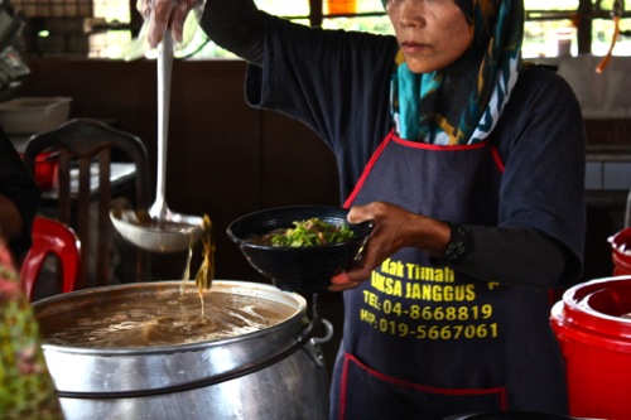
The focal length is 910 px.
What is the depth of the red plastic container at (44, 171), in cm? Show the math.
Edge pixels: (46, 150), (44, 191)
Physical size ≈ 18.4 cm
Size in pixels = √((46 − 44)² + (191 − 150)²) = 41 px
Depth = focal length × physical size ÷ size in pixels = 910 × 18.4 ÷ 41 = 408.4 cm
